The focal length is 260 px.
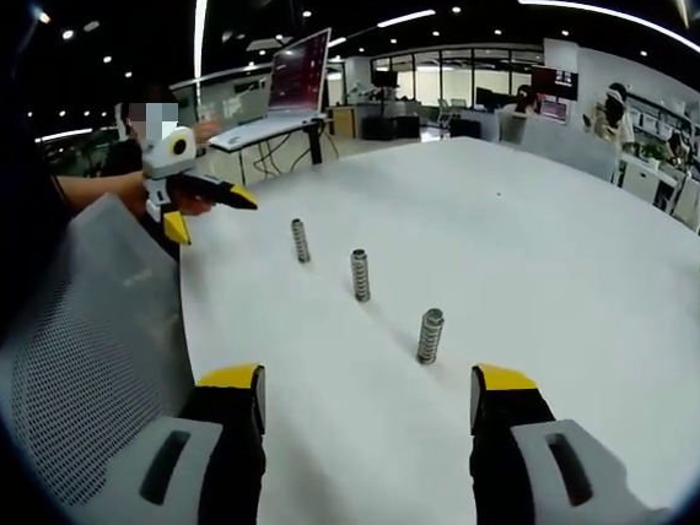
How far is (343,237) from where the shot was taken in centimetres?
37.7

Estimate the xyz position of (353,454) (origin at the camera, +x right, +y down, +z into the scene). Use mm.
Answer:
(1, 132, 144)

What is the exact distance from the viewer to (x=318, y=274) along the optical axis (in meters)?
0.313

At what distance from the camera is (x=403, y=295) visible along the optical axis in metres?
0.269

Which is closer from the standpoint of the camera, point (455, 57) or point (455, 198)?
point (455, 198)

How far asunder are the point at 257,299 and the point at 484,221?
354 millimetres

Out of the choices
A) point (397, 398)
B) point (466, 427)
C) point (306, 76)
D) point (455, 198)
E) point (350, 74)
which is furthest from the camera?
point (350, 74)

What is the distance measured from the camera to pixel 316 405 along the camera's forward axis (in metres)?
0.178

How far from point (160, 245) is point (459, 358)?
46.2 centimetres

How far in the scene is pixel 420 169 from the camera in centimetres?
62.4

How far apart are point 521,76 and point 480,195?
5638mm

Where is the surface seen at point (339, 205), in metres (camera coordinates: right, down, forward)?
(-0.019, -0.104, 0.470)

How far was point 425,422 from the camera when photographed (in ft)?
0.515

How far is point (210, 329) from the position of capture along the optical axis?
251 mm

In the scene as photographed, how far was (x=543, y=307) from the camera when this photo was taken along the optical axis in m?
0.222

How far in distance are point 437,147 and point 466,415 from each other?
2.959 ft

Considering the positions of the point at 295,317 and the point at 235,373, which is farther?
the point at 295,317

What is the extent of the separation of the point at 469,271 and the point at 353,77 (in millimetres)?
6403

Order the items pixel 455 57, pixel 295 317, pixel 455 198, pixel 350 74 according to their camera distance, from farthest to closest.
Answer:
pixel 350 74, pixel 455 57, pixel 455 198, pixel 295 317

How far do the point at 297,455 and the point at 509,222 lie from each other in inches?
16.91

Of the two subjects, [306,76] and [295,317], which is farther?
[306,76]

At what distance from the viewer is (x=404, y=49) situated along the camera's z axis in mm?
4508

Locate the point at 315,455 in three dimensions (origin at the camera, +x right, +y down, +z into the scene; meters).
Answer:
(-0.026, 0.135, 0.144)
